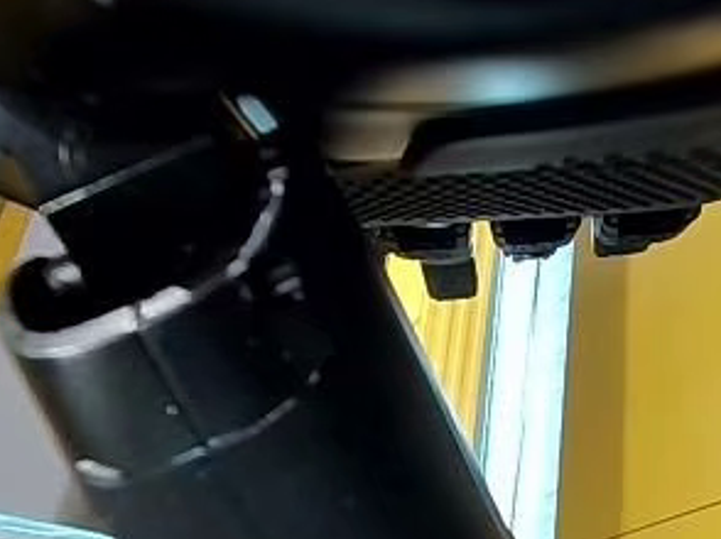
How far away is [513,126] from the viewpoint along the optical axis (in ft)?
0.20

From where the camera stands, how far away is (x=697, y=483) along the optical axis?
0.68 m

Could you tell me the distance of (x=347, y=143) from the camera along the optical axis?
0.07 meters

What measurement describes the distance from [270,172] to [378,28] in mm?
13

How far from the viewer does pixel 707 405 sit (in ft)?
2.32

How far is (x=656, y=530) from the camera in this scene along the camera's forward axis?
2.329ft

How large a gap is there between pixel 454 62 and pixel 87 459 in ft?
0.13

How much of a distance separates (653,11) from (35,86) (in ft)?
0.14

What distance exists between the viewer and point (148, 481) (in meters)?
0.06

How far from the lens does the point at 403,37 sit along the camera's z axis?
0.05 metres

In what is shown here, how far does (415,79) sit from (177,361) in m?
0.03

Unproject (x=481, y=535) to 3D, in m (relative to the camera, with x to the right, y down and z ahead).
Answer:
(0.011, 0.023, 0.062)

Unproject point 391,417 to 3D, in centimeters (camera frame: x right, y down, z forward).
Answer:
(0.3, 1.2, 5.8)

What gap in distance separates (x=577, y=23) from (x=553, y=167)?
21mm

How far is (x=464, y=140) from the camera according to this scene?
0.205ft

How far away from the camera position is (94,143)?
0.196 ft

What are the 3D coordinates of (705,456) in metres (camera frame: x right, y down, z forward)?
(0.344, 0.181, 0.684)
